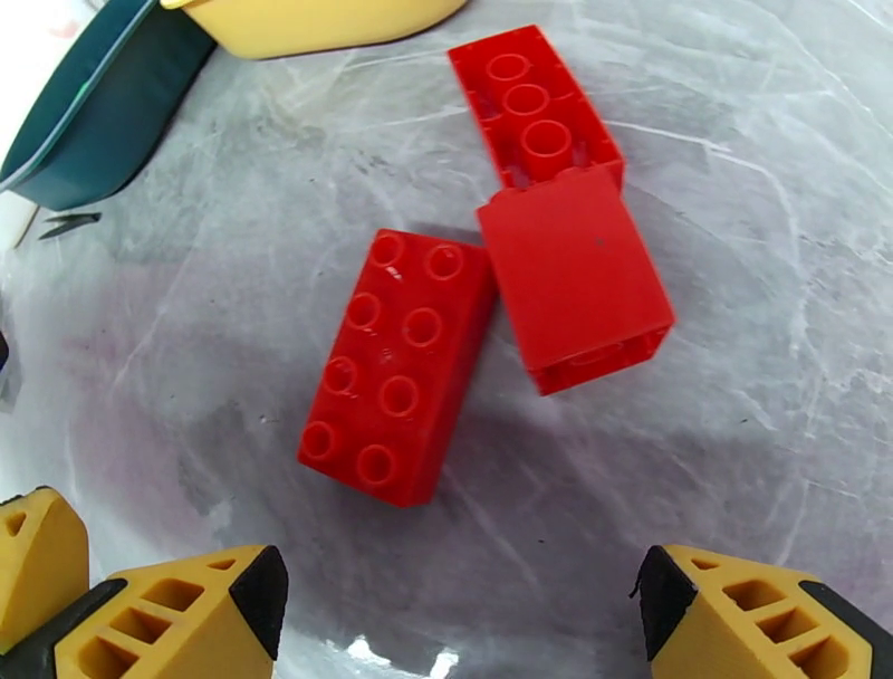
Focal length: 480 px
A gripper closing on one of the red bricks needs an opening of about 35 mm.
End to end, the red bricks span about 62 mm.
